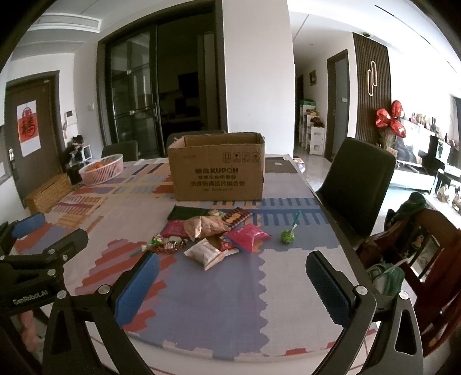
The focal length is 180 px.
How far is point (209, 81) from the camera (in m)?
1.449
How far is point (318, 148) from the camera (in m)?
3.372
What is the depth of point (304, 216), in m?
0.387
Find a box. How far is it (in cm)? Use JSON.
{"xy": [216, 170], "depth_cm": 41.4}
